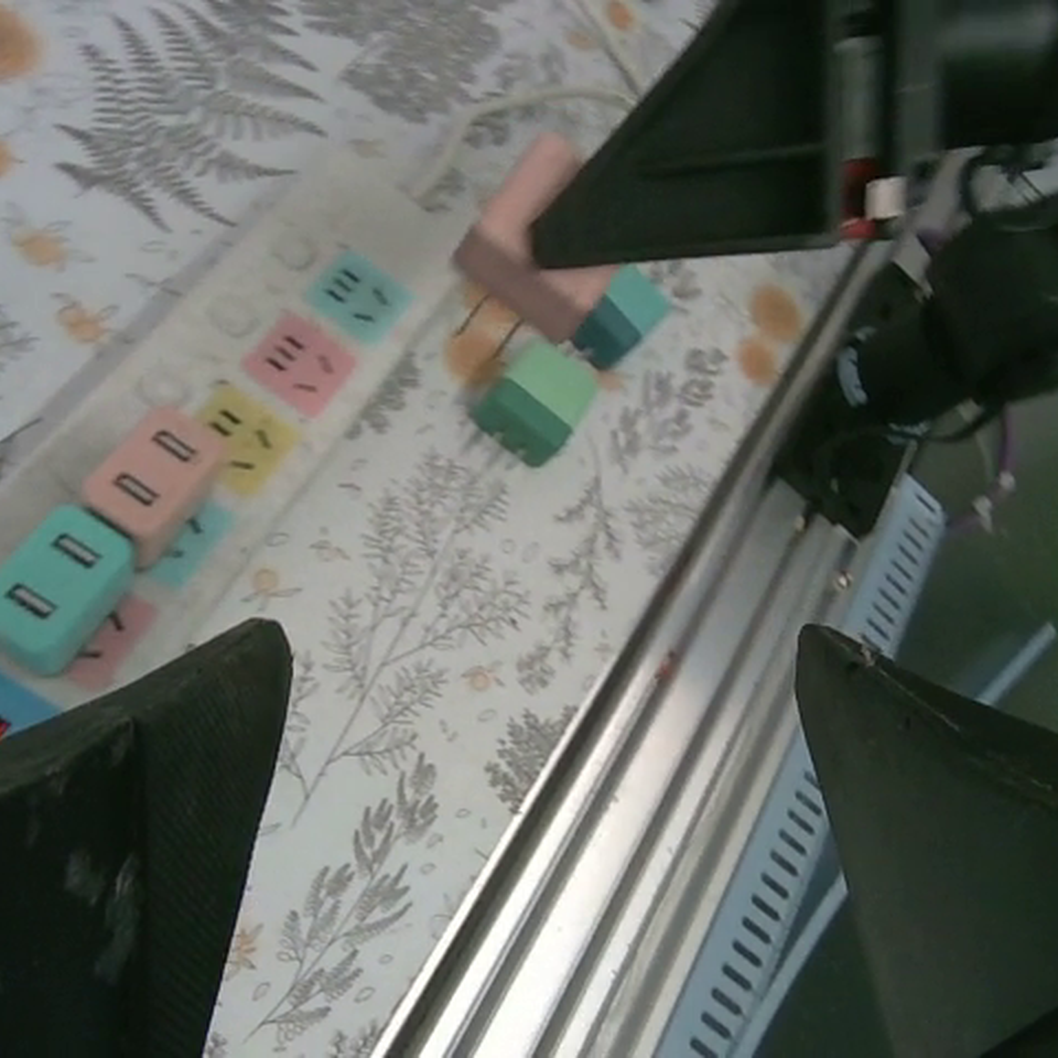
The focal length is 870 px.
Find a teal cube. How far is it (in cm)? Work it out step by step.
Location: (62, 583)
Endpoints: (4, 651), (104, 525)
Size in the image = sqrt((104 - 4)^2 + (651 - 525)^2) = 161 px
Physical size ≈ 4.3 cm
Distance = focal length * physical size / size in the image = 870 * 4.3 / 161 = 23.2 cm
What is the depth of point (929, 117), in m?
0.206
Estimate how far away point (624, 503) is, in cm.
42.4
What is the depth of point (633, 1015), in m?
0.351
